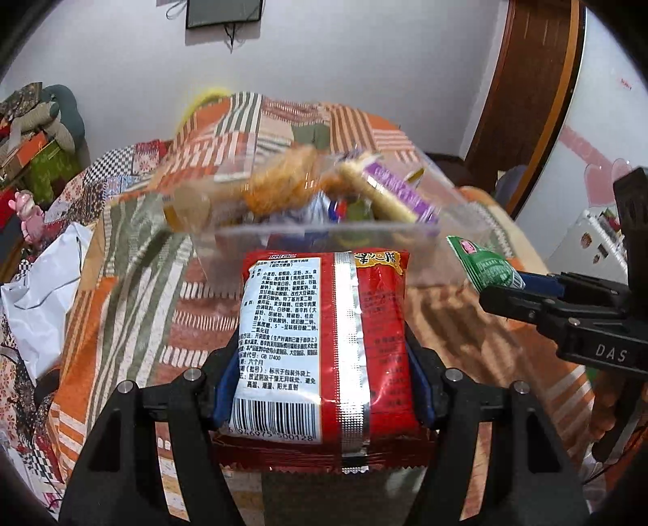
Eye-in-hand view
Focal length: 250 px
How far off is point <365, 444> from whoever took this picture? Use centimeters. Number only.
6.7
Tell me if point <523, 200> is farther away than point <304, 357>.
Yes
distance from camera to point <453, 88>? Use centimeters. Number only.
145.5
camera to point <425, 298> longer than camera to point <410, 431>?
Yes
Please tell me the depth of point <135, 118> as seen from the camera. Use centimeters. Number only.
95.0
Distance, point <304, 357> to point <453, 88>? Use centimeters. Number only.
224.8
